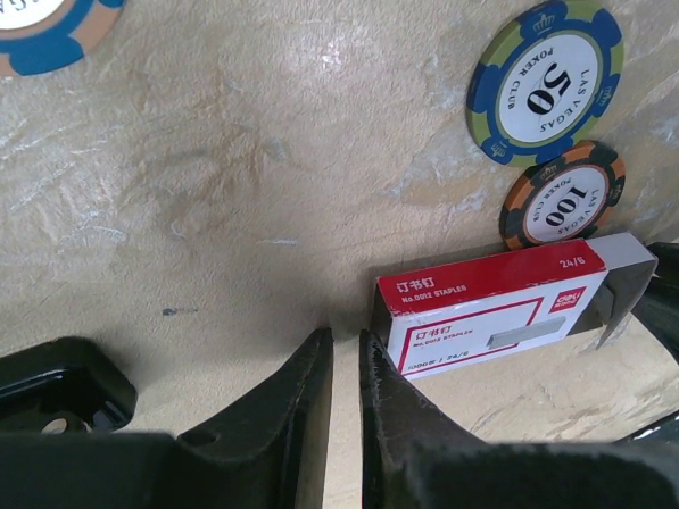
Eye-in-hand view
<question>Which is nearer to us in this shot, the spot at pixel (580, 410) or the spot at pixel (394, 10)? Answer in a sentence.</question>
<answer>It looks like the spot at pixel (394, 10) is nearer.</answer>
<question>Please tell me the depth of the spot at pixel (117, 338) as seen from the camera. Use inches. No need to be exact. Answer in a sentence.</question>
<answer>That's 5 inches.</answer>
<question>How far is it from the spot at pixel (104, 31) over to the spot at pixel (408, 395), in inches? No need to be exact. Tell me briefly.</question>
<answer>About 3 inches.</answer>
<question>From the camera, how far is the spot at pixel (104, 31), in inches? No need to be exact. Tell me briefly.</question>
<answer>About 3 inches from the camera.</answer>
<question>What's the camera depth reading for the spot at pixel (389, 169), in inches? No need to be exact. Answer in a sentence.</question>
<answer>It's roughly 5 inches from the lens.</answer>
